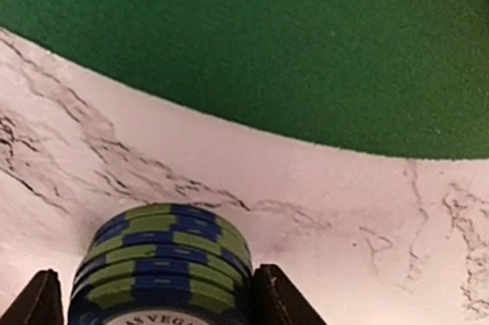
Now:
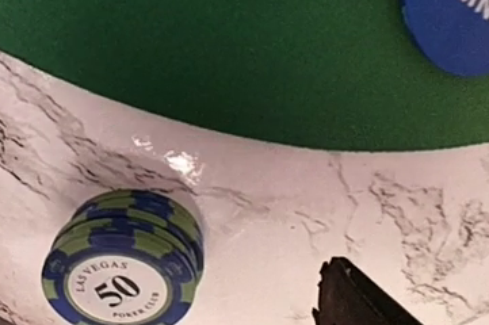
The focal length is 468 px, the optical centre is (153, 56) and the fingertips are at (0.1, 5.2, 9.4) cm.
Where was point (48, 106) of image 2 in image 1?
[69, 101]
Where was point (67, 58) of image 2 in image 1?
[95, 42]
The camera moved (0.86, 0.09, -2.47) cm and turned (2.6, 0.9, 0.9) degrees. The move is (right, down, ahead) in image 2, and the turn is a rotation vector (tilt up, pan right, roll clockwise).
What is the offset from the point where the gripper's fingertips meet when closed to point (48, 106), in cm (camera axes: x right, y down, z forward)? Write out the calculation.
Match in image 1: (69, 101)
Lens distortion: small
Without the rotation = (69, 101) rotated by (-2.6, -0.9, -0.9) degrees = (62, 124)
Shift in y = 124 - 106 = 18 px
Pixels from centre = 124 - 56 = 68 px
Depth = (focal length * move down - pixels from centre * move ahead) / shift = (468 * 0.09 - 68 * (-2.47)) / 18 = (42.12 - (-167.96)) / 18 = 210.08 / 18 = 11.7 cm
Right of the camera = (x - centre x) * depth / focal length = (48 - 153) * 11.7 / 468 = -2.6 cm
Down from the camera = (y - centre y) * depth / focal length = (106 - 56) * 11.7 / 468 = 1.2 cm
Offset = (right, down, depth) - fingertips = (-2.6, 1.2, 11.7) - (0.1, 5.2, 9.4) = (-2.7, -4.0, 2.3) cm
Between the fingers? no
